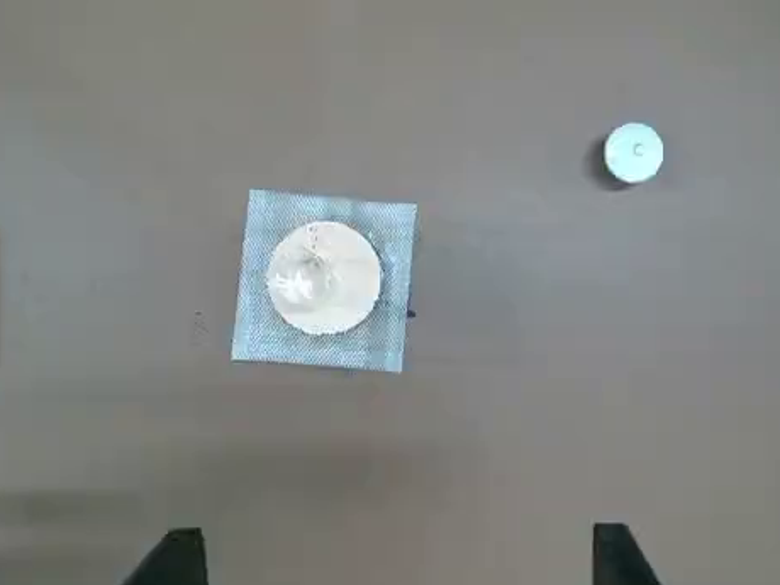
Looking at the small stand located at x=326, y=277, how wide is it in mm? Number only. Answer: 83
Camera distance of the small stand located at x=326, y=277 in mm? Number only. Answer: 480
